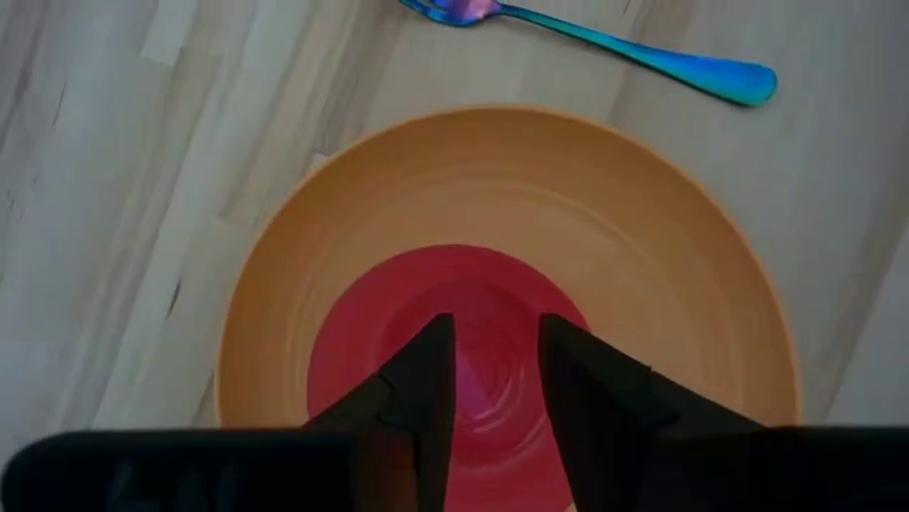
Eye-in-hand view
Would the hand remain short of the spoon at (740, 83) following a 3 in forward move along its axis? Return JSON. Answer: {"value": true}
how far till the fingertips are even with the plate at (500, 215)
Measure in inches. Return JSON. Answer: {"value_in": 4.7}
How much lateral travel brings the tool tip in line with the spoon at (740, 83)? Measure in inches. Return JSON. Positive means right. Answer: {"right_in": 4.7}
